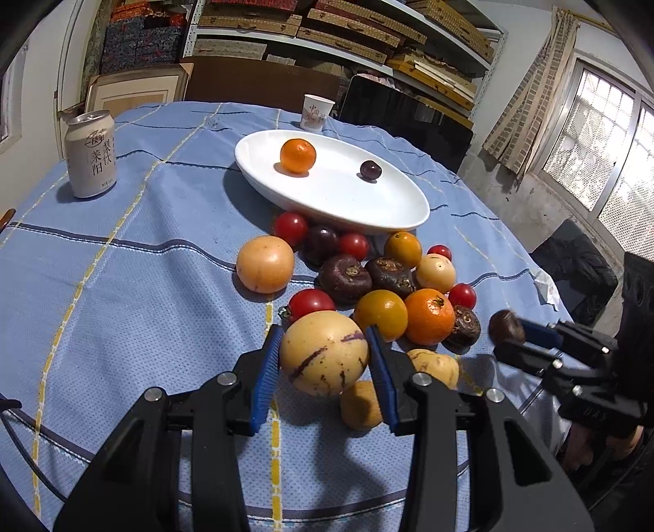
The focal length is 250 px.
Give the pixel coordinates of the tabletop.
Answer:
[122,286]

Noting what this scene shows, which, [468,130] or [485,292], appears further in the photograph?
[468,130]

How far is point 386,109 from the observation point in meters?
1.199

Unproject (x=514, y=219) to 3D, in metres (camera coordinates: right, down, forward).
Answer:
(1.217, -0.320, 1.240)

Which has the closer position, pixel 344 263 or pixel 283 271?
pixel 283 271

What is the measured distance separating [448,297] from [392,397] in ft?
0.593

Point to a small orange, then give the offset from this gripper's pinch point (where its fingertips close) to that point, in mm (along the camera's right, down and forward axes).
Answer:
[298,155], offset (-30, -173, 151)

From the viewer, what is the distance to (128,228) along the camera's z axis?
17.2cm

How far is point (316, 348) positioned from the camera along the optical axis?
3.84 inches

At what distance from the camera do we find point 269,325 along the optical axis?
0.160 m

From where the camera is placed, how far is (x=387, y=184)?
0.363m

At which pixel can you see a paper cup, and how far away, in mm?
(316, 112), 485 mm

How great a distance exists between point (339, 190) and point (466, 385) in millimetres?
264

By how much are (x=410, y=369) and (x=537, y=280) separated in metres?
0.390

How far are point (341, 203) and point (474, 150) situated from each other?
181.0cm

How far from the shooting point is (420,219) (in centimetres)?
26.7

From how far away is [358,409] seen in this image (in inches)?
4.61

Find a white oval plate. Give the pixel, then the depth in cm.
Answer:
[392, 204], 33.0 cm

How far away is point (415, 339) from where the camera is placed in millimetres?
171

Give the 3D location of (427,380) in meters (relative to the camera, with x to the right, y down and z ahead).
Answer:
(0.035, 0.038, 0.075)

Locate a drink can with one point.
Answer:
[90, 155]

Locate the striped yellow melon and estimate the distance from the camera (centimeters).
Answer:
(324,352), 9.6 centimeters

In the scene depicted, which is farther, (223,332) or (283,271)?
(283,271)
